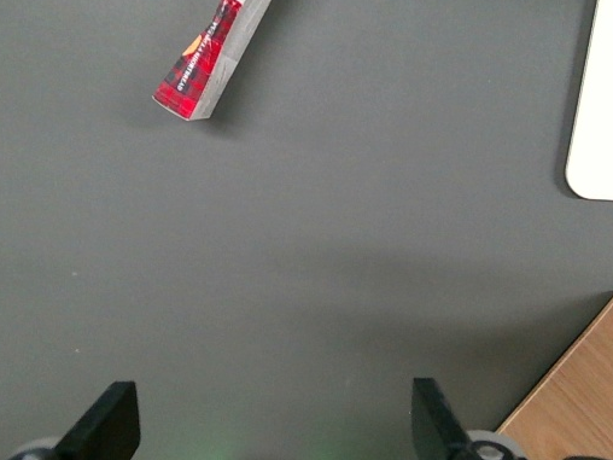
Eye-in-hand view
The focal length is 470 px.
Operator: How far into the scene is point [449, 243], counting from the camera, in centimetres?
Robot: Approx. 57.8 cm
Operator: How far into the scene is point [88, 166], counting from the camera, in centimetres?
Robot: Approx. 57.1 cm
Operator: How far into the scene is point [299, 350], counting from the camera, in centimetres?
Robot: Approx. 62.0 cm
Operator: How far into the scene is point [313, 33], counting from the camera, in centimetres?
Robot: Approx. 52.6 cm
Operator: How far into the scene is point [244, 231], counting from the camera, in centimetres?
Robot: Approx. 58.3 cm
